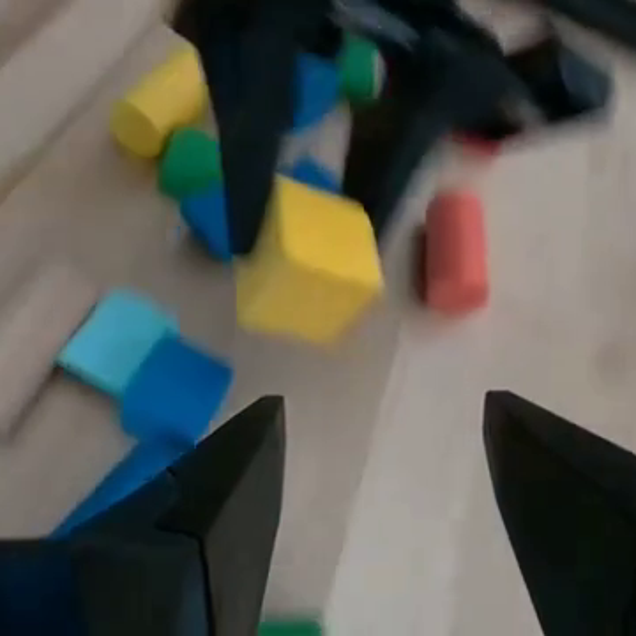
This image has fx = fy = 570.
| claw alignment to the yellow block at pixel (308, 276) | Left: 0.6 inches; up: 0.6 inches |
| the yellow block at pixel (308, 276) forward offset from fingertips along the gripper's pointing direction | 1.7 inches |
